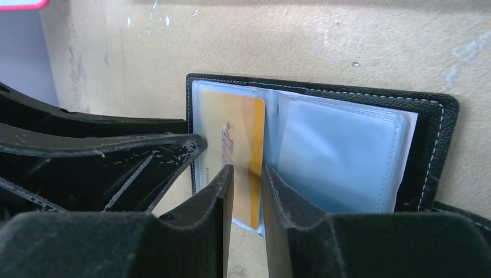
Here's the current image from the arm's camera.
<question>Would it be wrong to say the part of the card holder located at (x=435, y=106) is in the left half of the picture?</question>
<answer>yes</answer>
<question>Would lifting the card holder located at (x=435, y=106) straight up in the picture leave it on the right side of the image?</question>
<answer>yes</answer>
